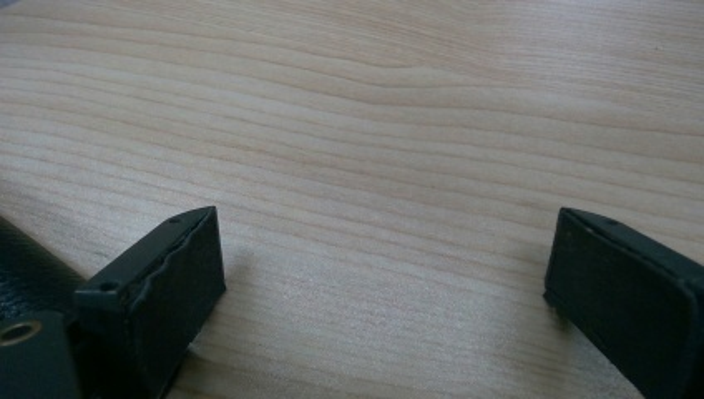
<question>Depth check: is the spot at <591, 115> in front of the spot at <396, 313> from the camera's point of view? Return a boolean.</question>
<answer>False</answer>
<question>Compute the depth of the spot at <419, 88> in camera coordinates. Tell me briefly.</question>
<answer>The camera is 12.9 centimetres from the spot at <419, 88>.</answer>
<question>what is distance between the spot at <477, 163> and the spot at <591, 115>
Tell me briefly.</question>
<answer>About 4.7 centimetres.</answer>
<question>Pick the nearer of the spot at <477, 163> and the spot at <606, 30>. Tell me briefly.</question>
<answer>The closer one is the spot at <477, 163>.</answer>
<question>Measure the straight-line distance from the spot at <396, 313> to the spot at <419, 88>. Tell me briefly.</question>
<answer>approx 7.8 centimetres</answer>
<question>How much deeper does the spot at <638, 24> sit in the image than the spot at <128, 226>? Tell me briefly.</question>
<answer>Close to 3.9 centimetres.</answer>
